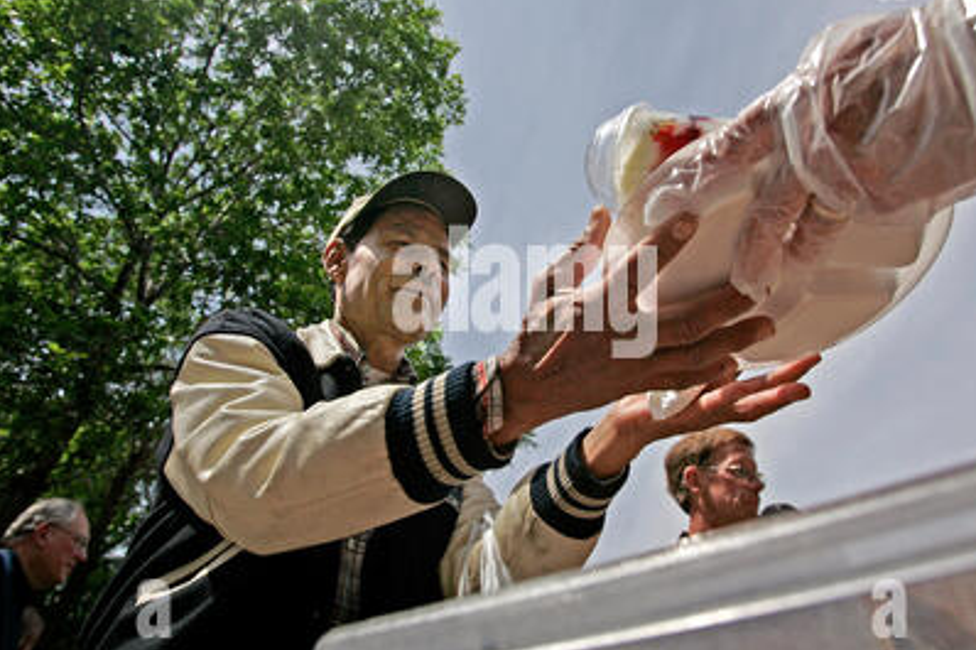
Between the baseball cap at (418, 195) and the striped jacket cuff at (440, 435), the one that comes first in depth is the striped jacket cuff.
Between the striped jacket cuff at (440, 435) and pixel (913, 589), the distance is 38.7 centimetres.
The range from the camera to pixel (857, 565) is 35.0 centimetres.
